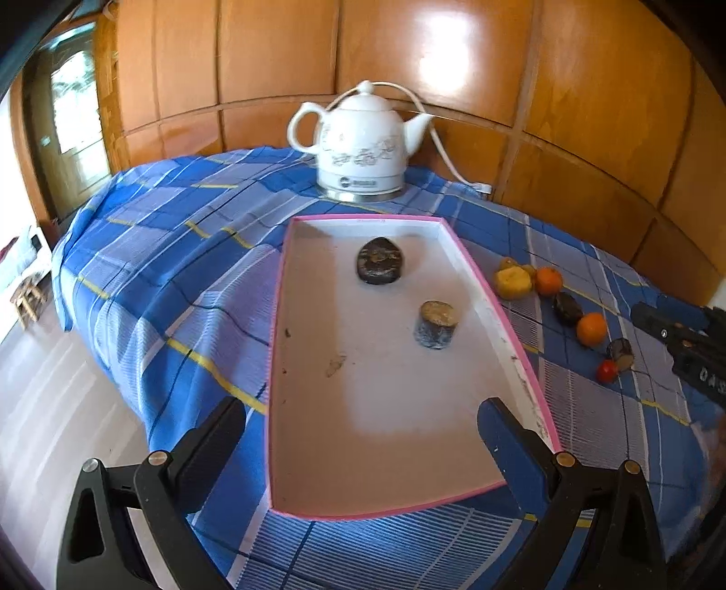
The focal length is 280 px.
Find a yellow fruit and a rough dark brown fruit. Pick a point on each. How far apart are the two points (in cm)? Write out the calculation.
Yellow fruit: at (512, 283), depth ~ 27.3 cm
Rough dark brown fruit: at (379, 263), depth ~ 26.0 cm
Difference in the image plane ~ 15.0 cm
Depth difference = 27.3 - 26.0 = 1.3 cm
Total distance = sqrt(difference in the image plane**2 + depth difference**2) = sqrt(15.0**2 + 1.3**2) = 15.1 cm
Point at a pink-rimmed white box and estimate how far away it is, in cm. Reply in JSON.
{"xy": [371, 416], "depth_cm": 18.4}
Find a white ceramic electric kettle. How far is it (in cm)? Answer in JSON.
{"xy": [364, 146], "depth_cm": 34.8}
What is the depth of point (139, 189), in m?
0.496
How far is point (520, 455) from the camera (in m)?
0.071
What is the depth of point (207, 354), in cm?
19.4
